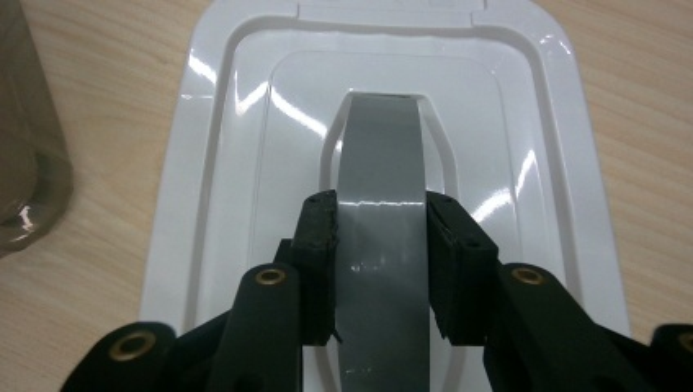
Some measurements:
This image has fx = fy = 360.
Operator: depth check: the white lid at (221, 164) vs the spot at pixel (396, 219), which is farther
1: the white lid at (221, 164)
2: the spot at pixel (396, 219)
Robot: 1: the white lid at (221, 164)
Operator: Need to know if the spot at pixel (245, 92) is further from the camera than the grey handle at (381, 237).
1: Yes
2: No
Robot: 1: Yes
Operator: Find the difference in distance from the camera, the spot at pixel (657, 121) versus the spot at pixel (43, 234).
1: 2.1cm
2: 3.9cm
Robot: 1: 2.1cm
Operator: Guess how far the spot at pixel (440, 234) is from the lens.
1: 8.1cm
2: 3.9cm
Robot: 1: 8.1cm
